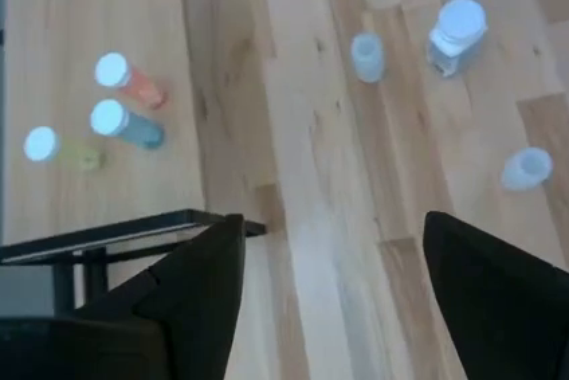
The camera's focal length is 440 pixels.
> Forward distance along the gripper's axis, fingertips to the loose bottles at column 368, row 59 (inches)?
About 13.8 inches.
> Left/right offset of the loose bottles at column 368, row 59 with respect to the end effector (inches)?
2.5 inches to the right.
